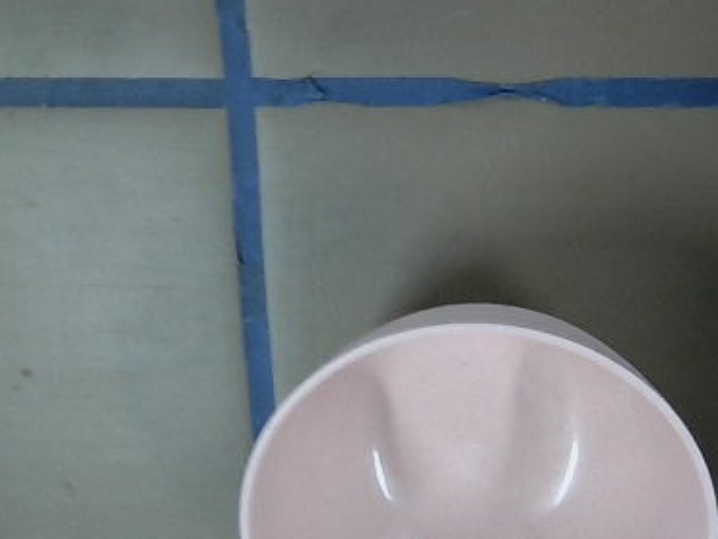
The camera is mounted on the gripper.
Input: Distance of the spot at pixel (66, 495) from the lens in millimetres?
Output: 382 millimeters.
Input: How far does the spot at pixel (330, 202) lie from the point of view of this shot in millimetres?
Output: About 322 millimeters.
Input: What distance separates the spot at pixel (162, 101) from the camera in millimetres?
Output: 320 millimeters or so.
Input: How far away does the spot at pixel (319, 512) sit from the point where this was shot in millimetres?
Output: Close to 324 millimeters.
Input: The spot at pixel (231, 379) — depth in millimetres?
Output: Roughly 353 millimeters from the viewpoint.
